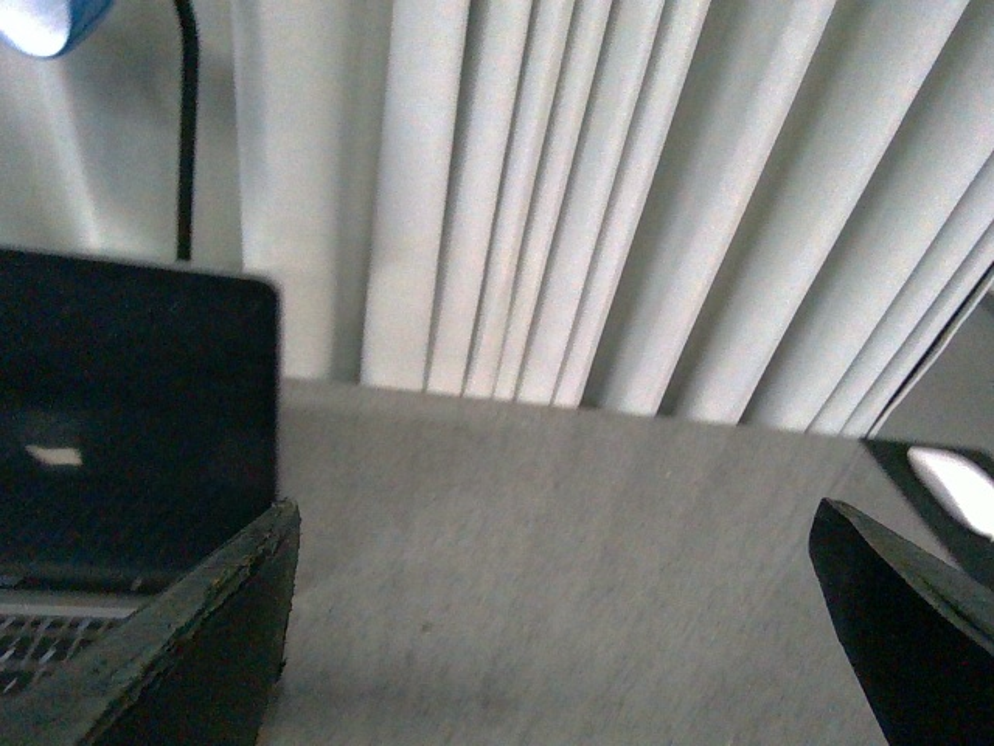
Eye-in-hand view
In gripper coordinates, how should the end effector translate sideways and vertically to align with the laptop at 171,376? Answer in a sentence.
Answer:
The alignment correction needed for the laptop at 171,376 in the tool frame is 16.6 cm to the left and 7.7 cm down.
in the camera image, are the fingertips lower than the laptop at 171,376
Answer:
Yes.
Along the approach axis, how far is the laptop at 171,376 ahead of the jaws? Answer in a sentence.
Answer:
The along-axis distance from the fingertips to the laptop at 171,376 works out to 18.2 cm.
